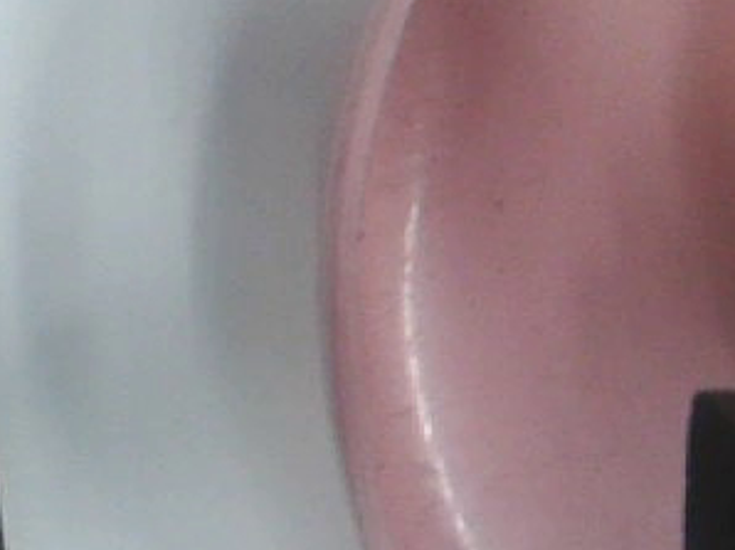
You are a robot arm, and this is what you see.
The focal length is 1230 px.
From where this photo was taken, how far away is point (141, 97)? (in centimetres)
17.5 cm
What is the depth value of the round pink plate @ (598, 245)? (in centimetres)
19.6 cm
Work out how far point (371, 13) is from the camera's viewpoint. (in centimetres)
18.5 cm
